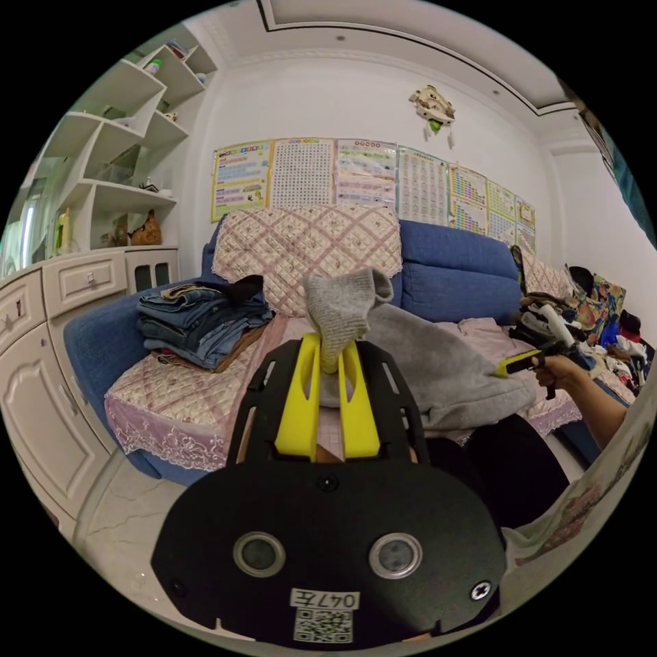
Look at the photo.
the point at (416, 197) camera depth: 1.6 m
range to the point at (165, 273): 1.4 m
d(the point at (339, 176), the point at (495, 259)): 1.7 m
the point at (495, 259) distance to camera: 1.3 m
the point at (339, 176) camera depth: 1.5 m
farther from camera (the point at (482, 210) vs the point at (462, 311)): the point at (482, 210)
